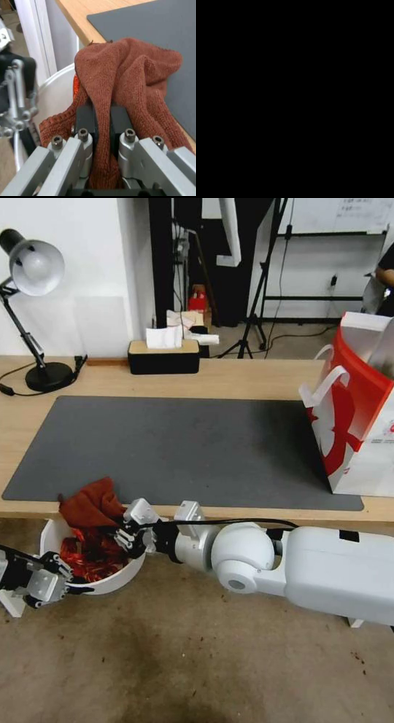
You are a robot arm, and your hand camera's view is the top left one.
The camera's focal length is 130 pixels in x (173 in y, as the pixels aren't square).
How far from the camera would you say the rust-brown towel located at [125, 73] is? Maybe 0.143 meters.
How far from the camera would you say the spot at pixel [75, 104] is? Maybe 0.137 meters.
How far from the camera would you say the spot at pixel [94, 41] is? Maybe 0.255 meters.
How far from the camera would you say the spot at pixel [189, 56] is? Maybe 0.220 meters.
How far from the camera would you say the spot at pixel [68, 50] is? Maybe 0.959 meters.
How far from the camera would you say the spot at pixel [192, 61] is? Maybe 0.212 meters.
